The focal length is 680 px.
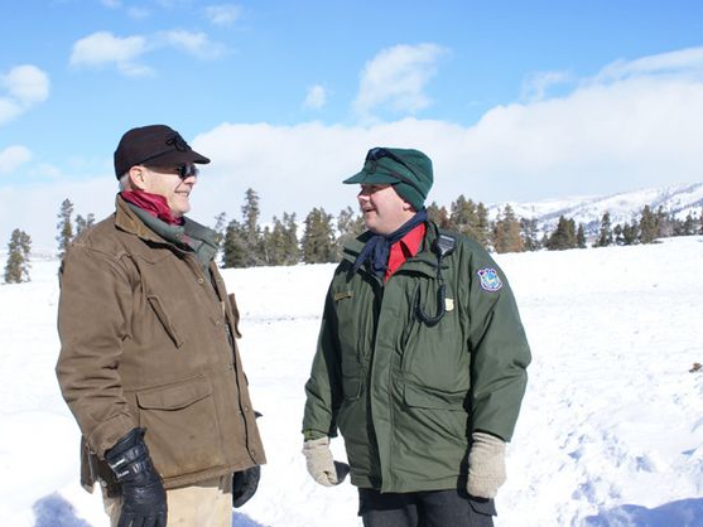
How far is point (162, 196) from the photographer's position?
122 inches

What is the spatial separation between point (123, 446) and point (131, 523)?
34cm

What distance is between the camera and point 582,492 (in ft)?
18.1

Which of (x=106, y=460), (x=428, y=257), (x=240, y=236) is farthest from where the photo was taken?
(x=240, y=236)

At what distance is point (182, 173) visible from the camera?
124 inches

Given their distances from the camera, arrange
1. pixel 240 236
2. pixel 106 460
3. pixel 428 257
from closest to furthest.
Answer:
pixel 106 460
pixel 428 257
pixel 240 236

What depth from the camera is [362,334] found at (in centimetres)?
321

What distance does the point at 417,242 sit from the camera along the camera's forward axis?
3.27m

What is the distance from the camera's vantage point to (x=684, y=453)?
18.1ft

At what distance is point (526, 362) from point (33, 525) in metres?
4.12

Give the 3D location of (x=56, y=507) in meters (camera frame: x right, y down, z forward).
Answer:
(-2.33, 1.93, 5.33)

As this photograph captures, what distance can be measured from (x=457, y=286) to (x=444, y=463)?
2.60 ft

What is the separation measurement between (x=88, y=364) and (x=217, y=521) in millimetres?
1078

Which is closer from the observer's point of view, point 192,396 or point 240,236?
point 192,396

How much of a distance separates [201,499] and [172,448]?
0.38 metres

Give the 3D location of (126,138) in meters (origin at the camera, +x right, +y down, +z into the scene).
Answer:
(-1.01, -0.57, 3.04)

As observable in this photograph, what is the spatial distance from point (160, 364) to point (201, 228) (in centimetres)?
77

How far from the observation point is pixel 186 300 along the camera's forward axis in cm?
302

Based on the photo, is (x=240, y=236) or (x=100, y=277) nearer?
(x=100, y=277)

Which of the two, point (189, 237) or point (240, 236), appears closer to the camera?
point (189, 237)

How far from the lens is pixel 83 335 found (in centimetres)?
268

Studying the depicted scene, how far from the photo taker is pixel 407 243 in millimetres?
3252

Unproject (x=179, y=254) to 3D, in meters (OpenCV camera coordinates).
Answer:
(-0.79, -0.04, 3.11)
